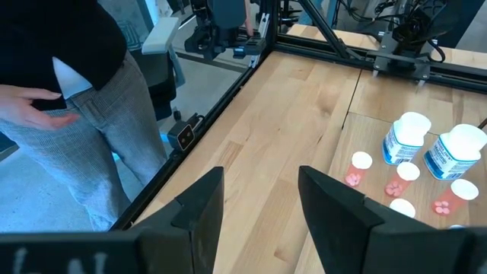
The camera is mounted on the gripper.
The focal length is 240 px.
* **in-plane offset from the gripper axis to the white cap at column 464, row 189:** 27.3 cm to the right, 11.8 cm down.
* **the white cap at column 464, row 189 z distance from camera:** 31.0 cm.
